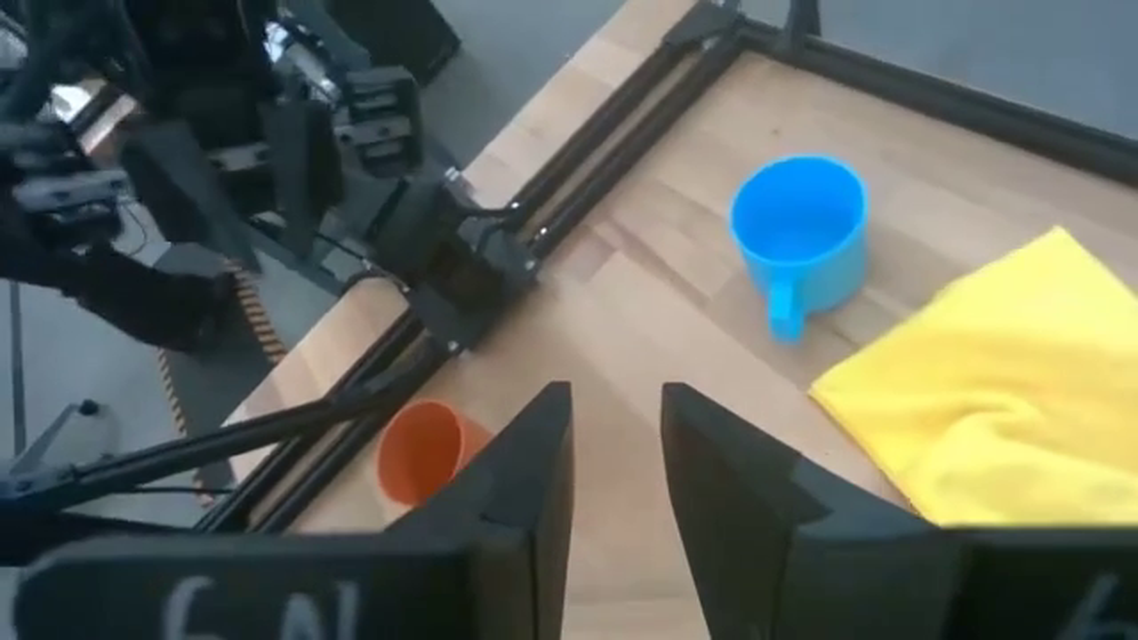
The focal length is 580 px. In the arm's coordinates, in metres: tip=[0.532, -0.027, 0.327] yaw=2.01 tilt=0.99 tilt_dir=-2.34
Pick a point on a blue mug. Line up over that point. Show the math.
Blue mug: at (801, 207)
Going straight down, the gripper lands at: (835, 590)
Gap right in the picture ≈ 0.036 m, after correcting for the viewing angle (in raw pixels, the point is left of the landing spot)
Gap up in the picture ≈ 0.254 m
Picture right, in the arm's axes = (cos(yaw), sin(yaw)) = (cos(2.01), sin(2.01)) = (-0.425, 0.905)
Picture up, in the arm's axes = (-sin(yaw), cos(yaw)) = (-0.905, -0.425)
Move = gap right × picture right + gap up × picture up = 0.036 × (-0.425, 0.905) + 0.254 × (-0.905, -0.425) = (-0.245, -0.075) m
Target = tip + move = (0.532, -0.027) + (-0.245, -0.075) = (0.287, -0.102) m
Length of the move = √((-0.245)² + (-0.075)²) = 0.256 m
Lined up before moving (within 0.02 m)? 0.256 ≥ 0.02, so no
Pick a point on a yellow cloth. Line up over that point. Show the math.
Yellow cloth: at (985, 400)
Going straight down, the gripper lands at: (835, 590)
Gap right in the picture ≈ 0.109 m
Gap up in the picture ≈ 0.099 m
Picture right, in the arm's axes = (cos(yaw), sin(yaw)) = (cos(2.01), sin(2.01)) = (-0.425, 0.905)
Picture up, in the arm's axes = (-sin(yaw), cos(yaw)) = (-0.905, -0.425)
Move = gap right × picture right + gap up × picture up = 0.109 × (-0.425, 0.905) + 0.099 × (-0.905, -0.425) = (-0.136, 0.057) m
Target = tip + move = (0.532, -0.027) + (-0.136, 0.057) = (0.396, 0.030) m
Length of the move = √((-0.136)² + 0.057²) = 0.147 m
Lined up before moving (within 0.02 m)? 0.147 ≥ 0.02, so no
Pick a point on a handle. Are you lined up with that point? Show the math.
Handle: at (788, 319)
Going straight down, the gripper lands at: (835, 590)
Gap right in the picture ≈ 0.012 m, after correcting for the viewing angle (in raw pixels, the point is left of the landing spot)
Gap up in the picture ≈ 0.157 m
Picture right, in the arm's axes = (cos(yaw), sin(yaw)) = (cos(2.01), sin(2.01)) = (-0.425, 0.905)
Picture up, in the arm's axes = (-sin(yaw), cos(yaw)) = (-0.905, -0.425)
Move = gap right × picture right + gap up × picture up = 0.012 × (-0.425, 0.905) + 0.157 × (-0.905, -0.425) = (-0.147, -0.056) m
Target = tip + move = (0.532, -0.027) + (-0.147, -0.056) = (0.385, -0.083) m
Length of the move = √((-0.147)² + (-0.056)²) = 0.157 m
Lined up (within 0.02 m)? 0.157 ≥ 0.02, so no
